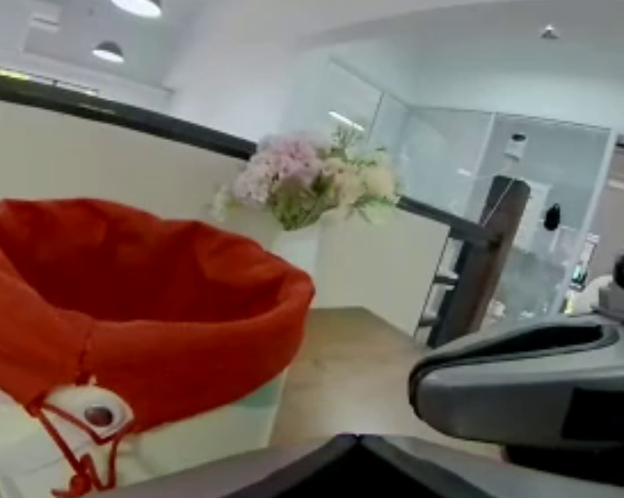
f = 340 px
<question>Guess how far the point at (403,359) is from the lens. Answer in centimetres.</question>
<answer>Depth: 57.1 cm.</answer>
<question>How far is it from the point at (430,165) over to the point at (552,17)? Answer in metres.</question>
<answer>Approximately 2.511 m.</answer>
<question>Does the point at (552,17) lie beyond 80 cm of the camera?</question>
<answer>Yes</answer>
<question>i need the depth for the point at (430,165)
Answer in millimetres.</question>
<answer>About 3794 mm from the camera.</answer>
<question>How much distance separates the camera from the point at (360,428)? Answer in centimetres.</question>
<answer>The point at (360,428) sits about 36.2 cm away.</answer>
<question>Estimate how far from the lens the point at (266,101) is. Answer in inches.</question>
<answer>Close to 126.2 in.</answer>
